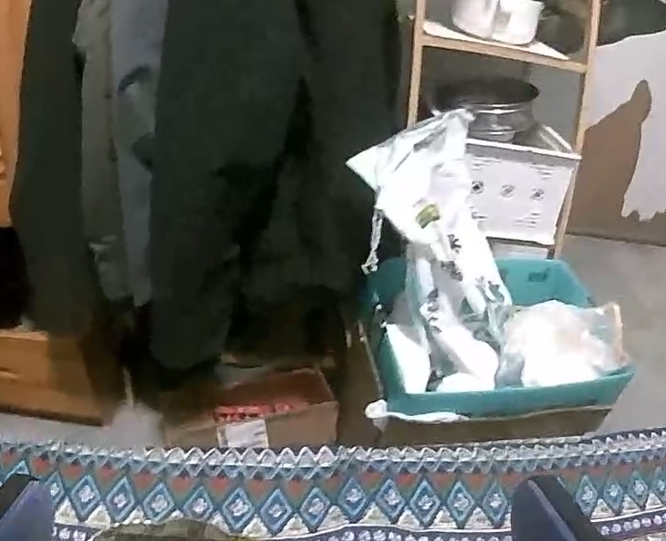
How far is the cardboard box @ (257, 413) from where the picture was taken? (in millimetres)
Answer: 883 mm.
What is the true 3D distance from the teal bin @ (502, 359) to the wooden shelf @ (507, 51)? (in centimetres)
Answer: 46.0 cm.
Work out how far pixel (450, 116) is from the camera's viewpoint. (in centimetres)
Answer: 69.9 cm.
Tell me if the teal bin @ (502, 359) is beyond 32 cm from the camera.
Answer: Yes.
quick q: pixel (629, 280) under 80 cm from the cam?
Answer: No.
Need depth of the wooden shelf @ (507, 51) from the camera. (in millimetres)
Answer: 780 mm.
